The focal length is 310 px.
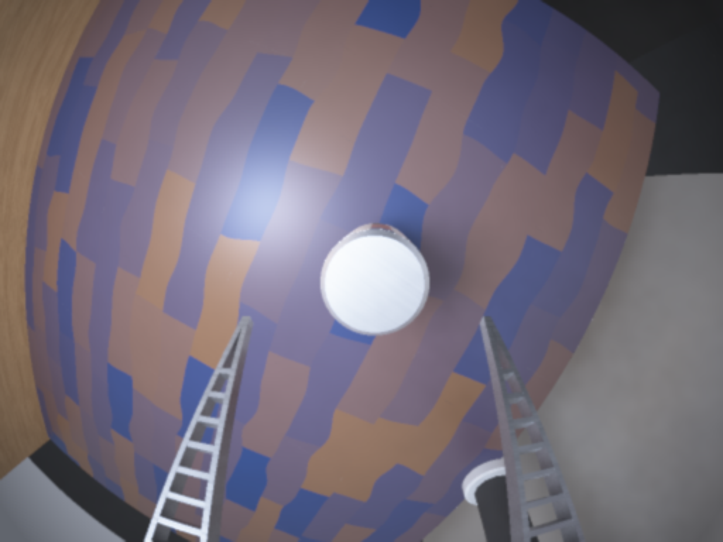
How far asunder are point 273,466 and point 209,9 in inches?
24.57

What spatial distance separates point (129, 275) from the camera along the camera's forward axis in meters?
0.336

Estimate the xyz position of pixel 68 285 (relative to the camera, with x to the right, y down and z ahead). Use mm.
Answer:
(-470, 24, 348)

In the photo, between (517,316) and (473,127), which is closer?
(473,127)

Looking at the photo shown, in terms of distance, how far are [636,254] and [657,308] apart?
0.144 metres

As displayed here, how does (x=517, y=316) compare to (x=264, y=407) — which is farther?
(x=264, y=407)

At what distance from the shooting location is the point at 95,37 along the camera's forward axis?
0.269 metres

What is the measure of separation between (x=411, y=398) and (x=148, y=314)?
349 mm

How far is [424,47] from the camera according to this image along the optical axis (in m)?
0.268

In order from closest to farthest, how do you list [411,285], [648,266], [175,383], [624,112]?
[411,285] → [624,112] → [175,383] → [648,266]

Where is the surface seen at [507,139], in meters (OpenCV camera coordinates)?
(0.152, -0.137, 0.283)

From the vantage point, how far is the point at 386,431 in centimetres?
35.5

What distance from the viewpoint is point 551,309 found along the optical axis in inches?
12.38

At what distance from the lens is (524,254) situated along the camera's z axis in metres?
0.305

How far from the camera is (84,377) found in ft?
1.253

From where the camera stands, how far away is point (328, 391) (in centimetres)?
34.7

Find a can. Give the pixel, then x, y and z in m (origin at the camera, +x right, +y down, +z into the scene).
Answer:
(374, 280), at (0.009, 0.006, 0.206)

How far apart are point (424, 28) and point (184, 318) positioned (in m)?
0.435
